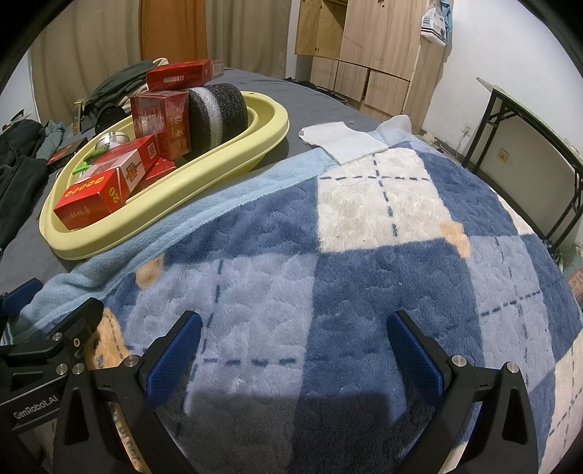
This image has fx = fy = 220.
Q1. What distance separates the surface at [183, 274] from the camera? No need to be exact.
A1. 5 in.

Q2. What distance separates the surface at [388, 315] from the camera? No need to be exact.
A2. 4 in.

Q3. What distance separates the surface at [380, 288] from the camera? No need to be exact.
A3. 5 in.

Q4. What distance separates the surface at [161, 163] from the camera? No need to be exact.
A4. 6 in.

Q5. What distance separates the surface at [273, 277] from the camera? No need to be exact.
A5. 5 in.

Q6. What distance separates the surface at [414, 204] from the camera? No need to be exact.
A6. 6 in.

